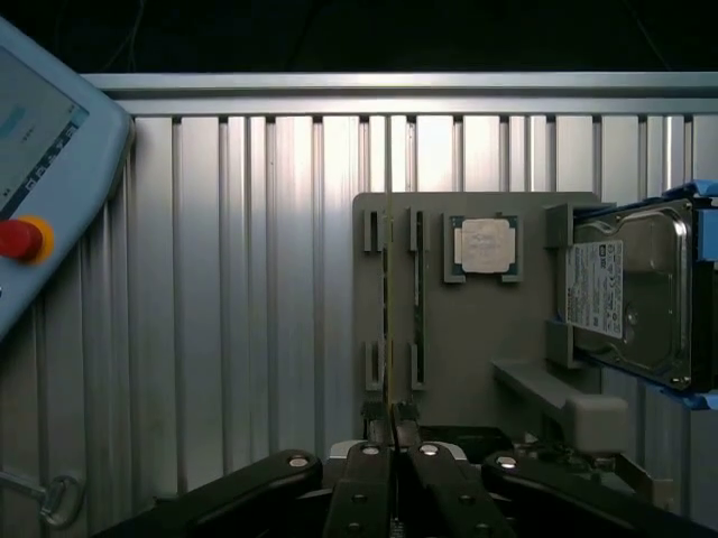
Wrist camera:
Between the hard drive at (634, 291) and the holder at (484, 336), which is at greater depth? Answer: the holder
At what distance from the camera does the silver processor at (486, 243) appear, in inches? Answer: about 13.9 in
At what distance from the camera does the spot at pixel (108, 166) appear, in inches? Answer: about 13.4 in
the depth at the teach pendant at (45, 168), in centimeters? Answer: about 33.7 cm
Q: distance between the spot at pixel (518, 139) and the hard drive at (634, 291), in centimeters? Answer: about 17.1 cm
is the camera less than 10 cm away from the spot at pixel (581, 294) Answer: no
